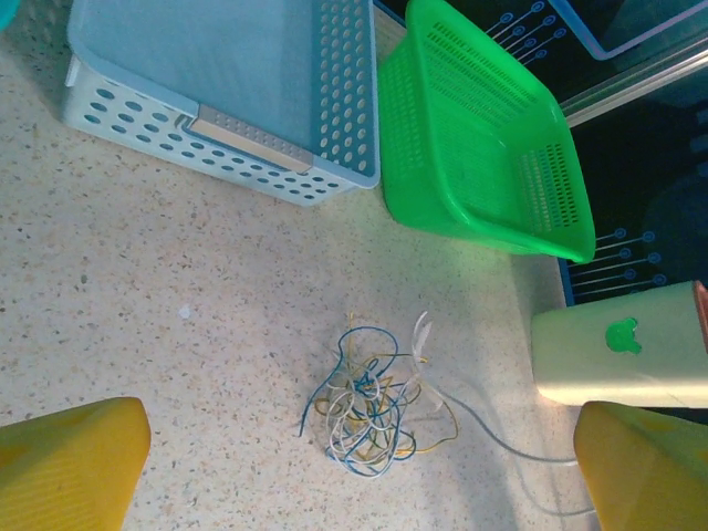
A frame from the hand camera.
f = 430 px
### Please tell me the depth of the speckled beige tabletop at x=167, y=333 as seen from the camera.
Roughly 28 cm.

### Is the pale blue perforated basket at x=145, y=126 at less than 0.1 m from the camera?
no

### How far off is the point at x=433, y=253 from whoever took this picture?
Somewhere near 50 cm.

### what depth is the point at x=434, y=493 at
Roughly 41 cm.

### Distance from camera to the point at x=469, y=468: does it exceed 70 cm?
no

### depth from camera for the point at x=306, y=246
The camera is 38 cm from the point at x=306, y=246.

